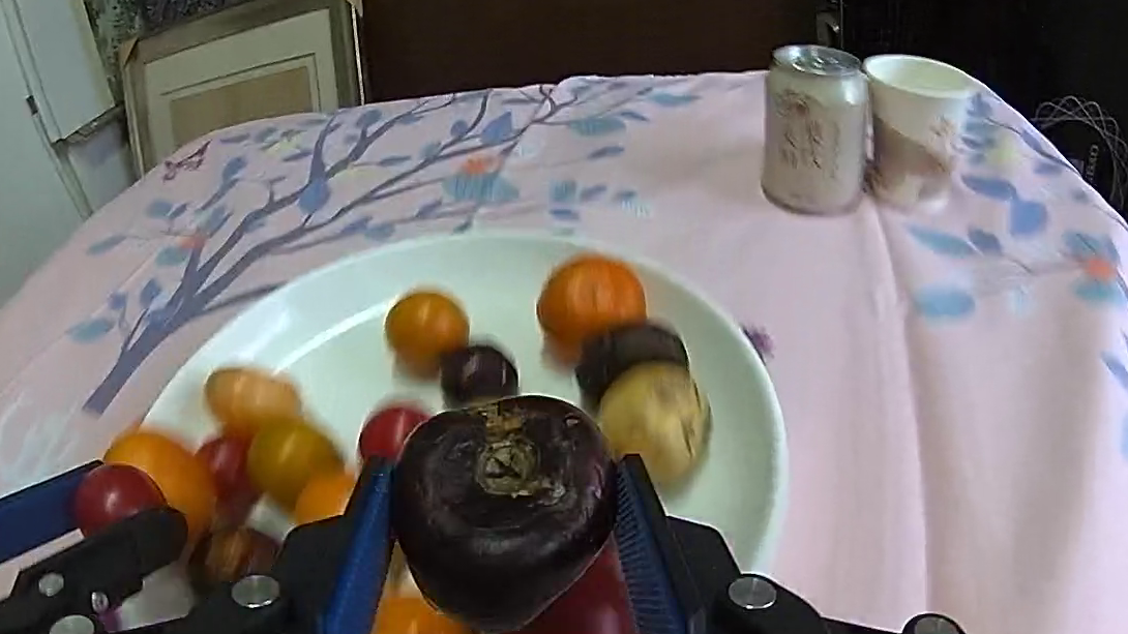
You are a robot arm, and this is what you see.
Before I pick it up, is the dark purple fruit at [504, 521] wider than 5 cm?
no
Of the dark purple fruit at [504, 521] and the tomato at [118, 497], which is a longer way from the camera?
the tomato
